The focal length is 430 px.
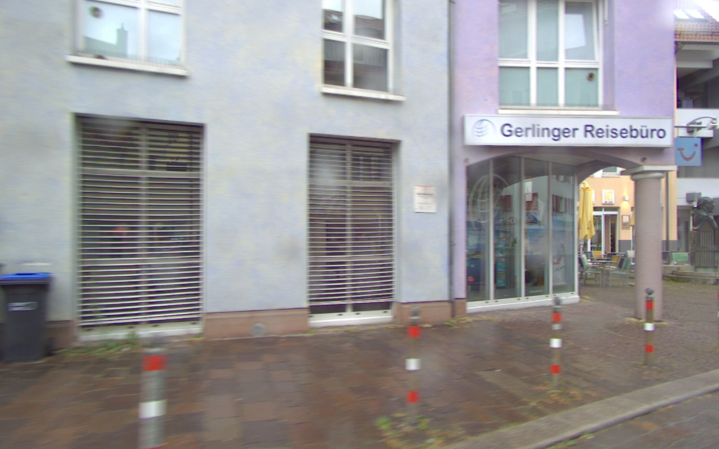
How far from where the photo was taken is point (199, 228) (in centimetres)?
598

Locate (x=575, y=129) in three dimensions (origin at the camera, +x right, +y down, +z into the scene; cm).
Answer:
(367, -155, 765)

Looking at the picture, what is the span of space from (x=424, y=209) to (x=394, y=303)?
1.54 m

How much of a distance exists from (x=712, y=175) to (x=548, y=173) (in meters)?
19.1

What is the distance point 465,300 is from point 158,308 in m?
5.29

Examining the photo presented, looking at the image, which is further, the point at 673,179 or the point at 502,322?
the point at 673,179

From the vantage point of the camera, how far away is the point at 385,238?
7.11 m

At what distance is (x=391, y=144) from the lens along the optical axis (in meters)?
7.20

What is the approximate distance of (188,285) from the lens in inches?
233

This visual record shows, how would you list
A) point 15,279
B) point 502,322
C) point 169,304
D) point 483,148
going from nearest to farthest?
1. point 15,279
2. point 169,304
3. point 502,322
4. point 483,148

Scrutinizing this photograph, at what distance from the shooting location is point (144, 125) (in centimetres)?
569

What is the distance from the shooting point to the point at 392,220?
23.3ft

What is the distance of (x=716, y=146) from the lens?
83.7 ft

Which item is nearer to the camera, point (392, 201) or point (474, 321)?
point (392, 201)

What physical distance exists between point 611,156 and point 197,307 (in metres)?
7.36

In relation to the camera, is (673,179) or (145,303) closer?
(145,303)

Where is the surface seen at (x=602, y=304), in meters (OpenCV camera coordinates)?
(4.97, 1.60, 9.13)

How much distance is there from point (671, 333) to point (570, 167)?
435 cm

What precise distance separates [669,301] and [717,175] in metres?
18.7

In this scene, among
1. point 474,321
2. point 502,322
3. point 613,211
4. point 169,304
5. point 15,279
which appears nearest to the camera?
point 15,279

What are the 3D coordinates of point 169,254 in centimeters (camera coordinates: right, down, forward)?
(-258, 40, 578)

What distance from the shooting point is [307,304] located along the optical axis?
679cm

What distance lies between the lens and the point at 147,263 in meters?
5.78
